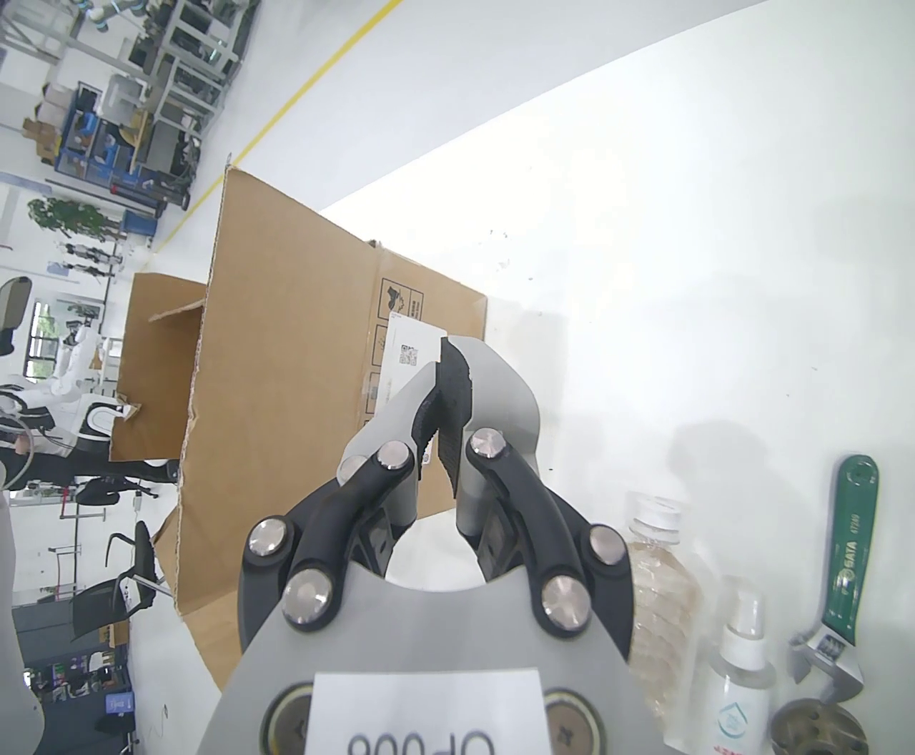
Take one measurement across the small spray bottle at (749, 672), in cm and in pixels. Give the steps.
Real size ≈ 3.8 cm
Edges: (710, 666), (775, 676)
Apparent size = sqrt((775 - 710)^2 + (676 - 666)^2) = 66 px
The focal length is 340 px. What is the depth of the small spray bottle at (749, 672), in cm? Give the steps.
Depth = focal length * real size / apparent size = 340 * 3.8 / 66 = 19.6 cm
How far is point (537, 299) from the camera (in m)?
0.348
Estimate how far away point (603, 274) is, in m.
0.306
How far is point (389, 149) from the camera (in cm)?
162.5
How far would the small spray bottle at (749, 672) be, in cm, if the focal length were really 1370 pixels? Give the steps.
Depth = focal length * real size / apparent size = 1370 * 3.8 / 66 = 78.9 cm
